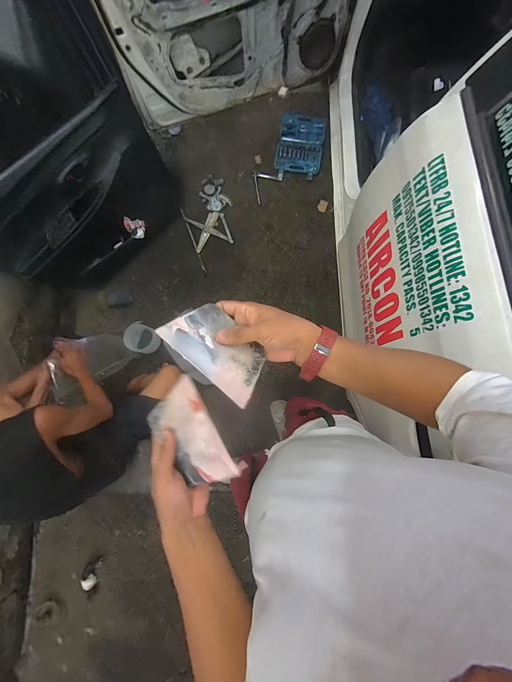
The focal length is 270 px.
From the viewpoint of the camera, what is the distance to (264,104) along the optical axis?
1.70m

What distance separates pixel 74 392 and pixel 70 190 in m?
0.91

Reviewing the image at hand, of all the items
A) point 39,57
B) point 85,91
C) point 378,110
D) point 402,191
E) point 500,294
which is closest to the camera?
point 500,294

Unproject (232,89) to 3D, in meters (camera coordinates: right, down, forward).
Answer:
(-0.116, -1.236, 1.324)

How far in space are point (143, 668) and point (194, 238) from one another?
224.2cm

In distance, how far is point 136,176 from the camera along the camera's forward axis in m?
1.34

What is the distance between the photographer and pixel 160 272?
1584 millimetres

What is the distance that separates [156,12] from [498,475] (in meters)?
1.63

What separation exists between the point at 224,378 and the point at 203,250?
1410 mm

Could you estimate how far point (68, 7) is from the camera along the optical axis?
1.03 m

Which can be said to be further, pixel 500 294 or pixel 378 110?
pixel 378 110

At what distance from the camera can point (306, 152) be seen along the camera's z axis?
5.377 feet

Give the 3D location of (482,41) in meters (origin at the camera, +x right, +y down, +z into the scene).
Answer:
(0.815, -1.083, 0.973)

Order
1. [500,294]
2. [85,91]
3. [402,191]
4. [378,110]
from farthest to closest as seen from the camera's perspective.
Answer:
[378,110]
[85,91]
[402,191]
[500,294]

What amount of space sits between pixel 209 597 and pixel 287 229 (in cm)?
162.3

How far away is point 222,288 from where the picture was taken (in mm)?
1594

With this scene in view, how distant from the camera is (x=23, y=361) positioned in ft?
4.86

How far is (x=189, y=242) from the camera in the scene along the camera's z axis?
159.6 centimetres

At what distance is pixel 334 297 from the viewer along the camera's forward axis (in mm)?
1434

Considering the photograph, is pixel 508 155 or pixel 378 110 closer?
pixel 508 155

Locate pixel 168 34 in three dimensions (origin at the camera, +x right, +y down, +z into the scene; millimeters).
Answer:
(-346, -1215, 1068)

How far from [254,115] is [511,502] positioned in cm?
212.5
